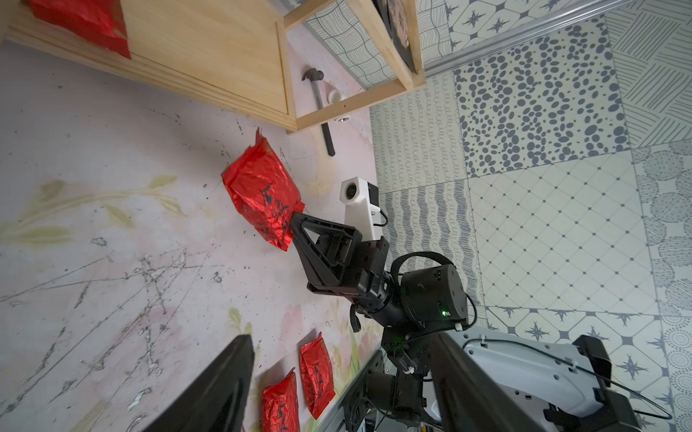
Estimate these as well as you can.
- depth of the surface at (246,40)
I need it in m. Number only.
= 0.333
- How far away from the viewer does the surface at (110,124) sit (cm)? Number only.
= 21.1
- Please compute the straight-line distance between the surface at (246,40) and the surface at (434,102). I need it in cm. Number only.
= 62.6
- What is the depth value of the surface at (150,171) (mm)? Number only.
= 234
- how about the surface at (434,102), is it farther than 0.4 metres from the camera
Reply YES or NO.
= YES
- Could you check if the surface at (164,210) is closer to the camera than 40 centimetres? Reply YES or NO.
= YES
